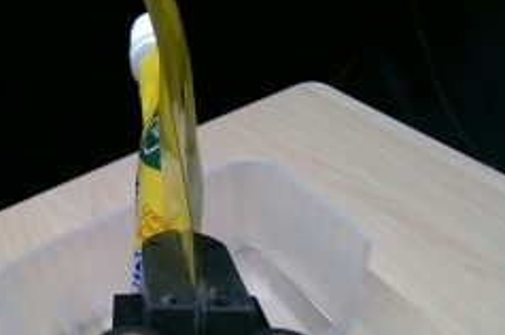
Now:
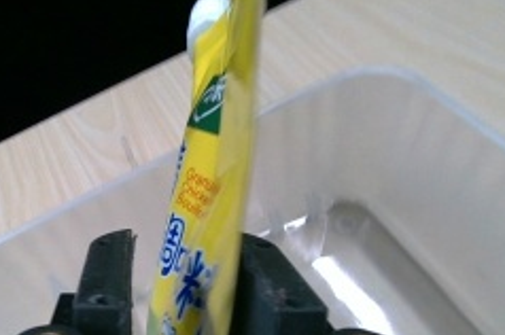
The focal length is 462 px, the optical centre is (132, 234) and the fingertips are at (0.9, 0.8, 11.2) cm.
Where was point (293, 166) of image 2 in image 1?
[208, 219]
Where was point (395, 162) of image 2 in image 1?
[269, 215]
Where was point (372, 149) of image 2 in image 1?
[255, 209]
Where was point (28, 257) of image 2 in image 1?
[36, 276]
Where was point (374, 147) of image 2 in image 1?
[256, 207]
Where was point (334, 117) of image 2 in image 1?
[230, 188]
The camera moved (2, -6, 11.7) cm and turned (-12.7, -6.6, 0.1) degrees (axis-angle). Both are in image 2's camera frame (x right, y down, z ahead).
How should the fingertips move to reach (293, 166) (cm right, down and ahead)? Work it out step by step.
In image 1: (208, 219)
Lens distortion: small
Without the rotation = (208, 219) rotated by (12.7, 6.6, -0.1) degrees = (268, 112)
Shift in y = 112 − 166 = -54 px
Pixels from centre = 112 − 234 = -122 px
Depth = (focal length × move down − pixels from centre × move ahead) / shift = (462 × (-6) − (-122) × 11.7) / (-54) = (-2772 − (-1427.4)) / (-54) = -1344.6 / (-54) = 24.9 cm
Right of the camera = (x − centre x) × depth / focal length = (293 − 132) × 24.9 / 462 = 8.7 cm
Down from the camera = (y − centre y) × depth / focal length = (166 − 234) × 24.9 / 462 = -3.7 cm
Offset = (right, down, depth) − fingertips = (8.7, -3.7, 24.9) − (0.9, 0.8, 11.2) = (7.8, -4.5, 13.7) cm
Would the fingertips close on that exact spot? no
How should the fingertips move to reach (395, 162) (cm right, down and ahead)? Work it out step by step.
In image 1: (269, 215)
Lens distortion: small
Without the rotation = (269, 215) rotated by (12.7, 6.6, -0.1) degrees = (335, 106)
Shift in x = 335 − 395 = -60 px
Pixels from centre = 335 − 132 = 203 px
Depth = (focal length × move right − pixels from centre × move ahead) / shift = (462 × 2 − 203 × 11.7) / (-60) = (924 − 2375.1) / (-60) = -1451.1 / (-60) = 24.2 cm
Right of the camera ≈ 13.9 cm
Down from the camera ≈ -3.9 cm
Offset = (right, down, depth) − fingertips = (13.9, -3.9, 24.2) − (0.9, 0.8, 11.2) = (13.0, -4.7, 13.0) cm
Would the fingertips close on that exact spot? no
